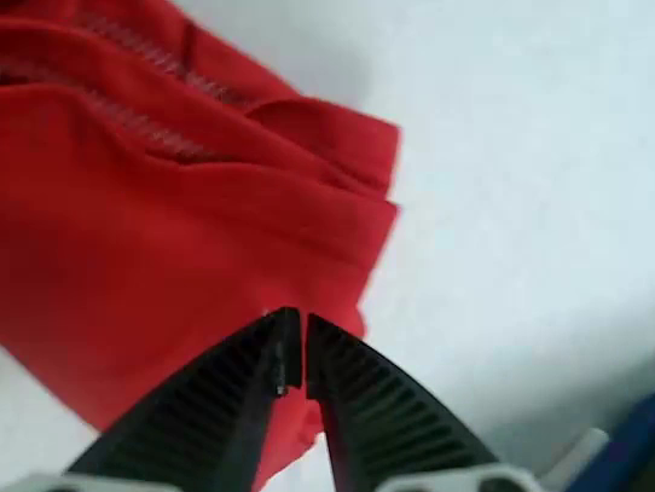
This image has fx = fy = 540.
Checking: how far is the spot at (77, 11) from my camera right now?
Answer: The spot at (77, 11) sits about 137 mm away.
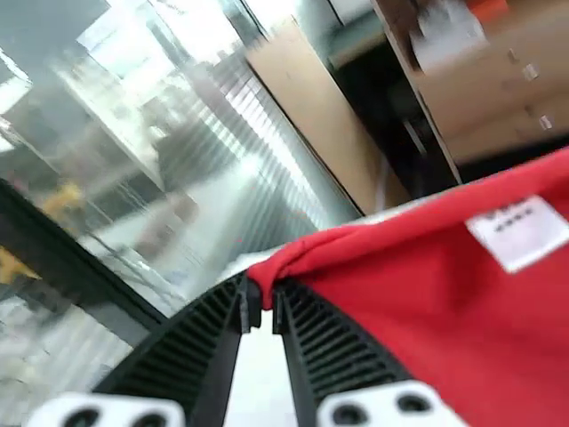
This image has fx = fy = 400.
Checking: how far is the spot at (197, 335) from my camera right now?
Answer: The spot at (197, 335) sits about 95 mm away.
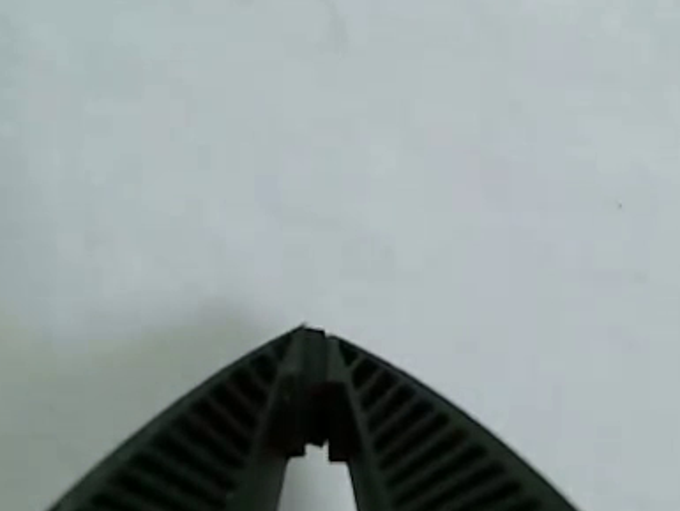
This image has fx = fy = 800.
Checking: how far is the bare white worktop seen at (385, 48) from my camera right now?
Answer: The bare white worktop seen at (385, 48) sits about 152 mm away.
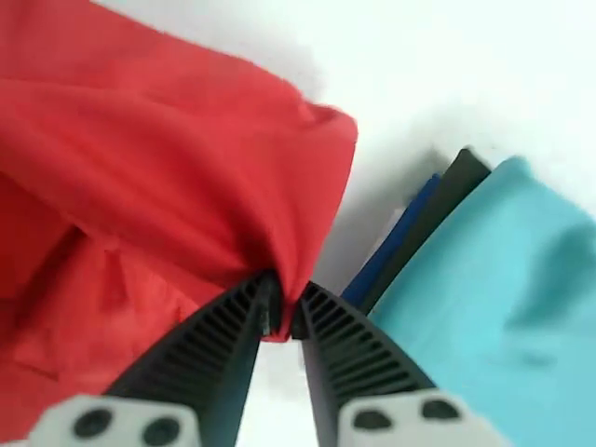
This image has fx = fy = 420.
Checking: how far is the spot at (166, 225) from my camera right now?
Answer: The spot at (166, 225) sits about 149 mm away.
